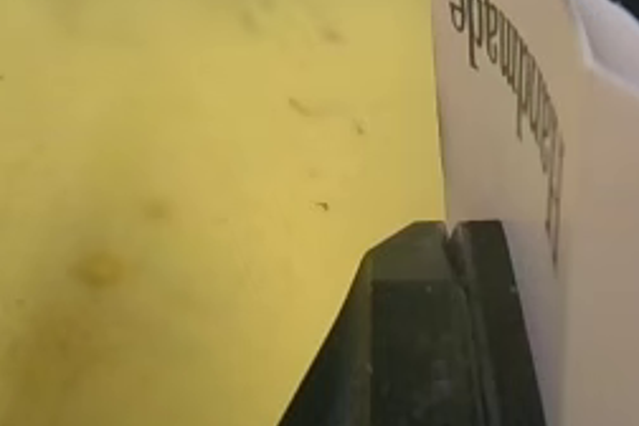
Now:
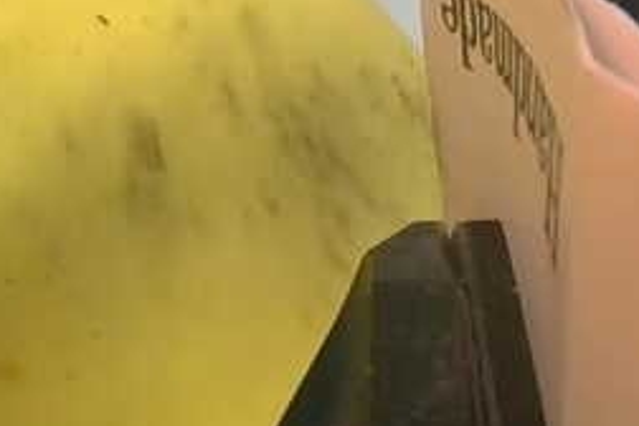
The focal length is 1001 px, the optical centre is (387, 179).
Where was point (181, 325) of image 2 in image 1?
[95, 62]
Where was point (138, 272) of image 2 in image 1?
[36, 23]
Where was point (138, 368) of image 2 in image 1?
[50, 108]
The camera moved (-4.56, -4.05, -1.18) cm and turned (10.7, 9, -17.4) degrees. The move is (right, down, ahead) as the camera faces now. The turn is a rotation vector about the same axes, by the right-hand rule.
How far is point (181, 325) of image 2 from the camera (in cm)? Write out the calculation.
Match in image 1: (95, 62)
Lens distortion: small
With the camera's turn undone = (95, 62) rotated by (-10.7, -9, 17.4) degrees = (-55, 136)
Shift in x = -55 - 181 = -236 px
Pixels from centre = -55 - 387 = -442 px
Depth = (focal length × move right - pixels from centre × move ahead) / shift = (1001 × (-4.56) - (-442) × (-1.18)) / (-236) = (-4564.56 - 521.56) / (-236) = -5086.12 / (-236) = 21.6 cm
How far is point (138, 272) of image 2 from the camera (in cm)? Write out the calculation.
Match in image 1: (36, 23)
Lens distortion: small
With the camera's turn undone = (36, 23) rotated by (-10.7, -9, 17.4) degrees = (-101, 78)
Shift in x = -101 - 138 = -239 px
Pixels from centre = -101 - 387 = -488 px
Depth = (focal length × move right - pixels from centre × move ahead) / shift = (1001 × (-4.56) - (-488) × (-1.18)) / (-239) = (-4564.56 - 575.84) / (-239) = -5140.4 / (-239) = 21.5 cm
